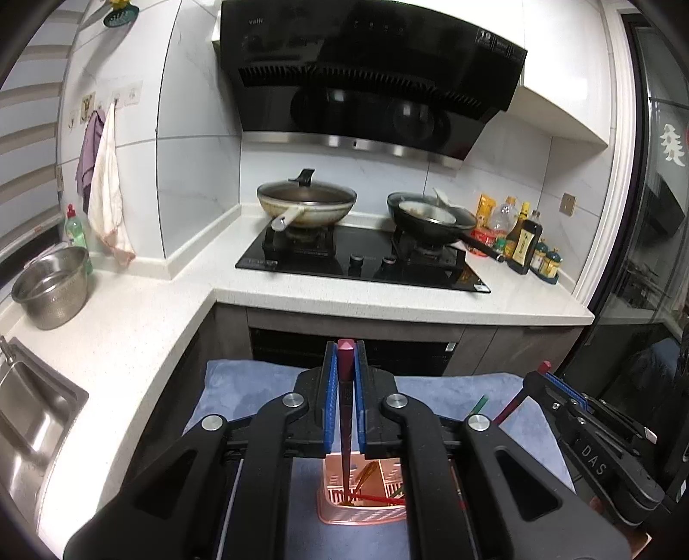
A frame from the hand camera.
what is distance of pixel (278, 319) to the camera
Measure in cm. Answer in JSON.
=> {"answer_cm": 64.7}
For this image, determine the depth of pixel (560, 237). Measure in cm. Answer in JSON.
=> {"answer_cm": 91.9}
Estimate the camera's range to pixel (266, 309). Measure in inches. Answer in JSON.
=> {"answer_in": 24.8}
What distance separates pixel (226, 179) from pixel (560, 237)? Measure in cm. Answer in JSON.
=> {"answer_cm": 146.1}
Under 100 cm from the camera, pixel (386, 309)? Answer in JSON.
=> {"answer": true}
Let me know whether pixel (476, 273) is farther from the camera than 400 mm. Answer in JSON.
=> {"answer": true}
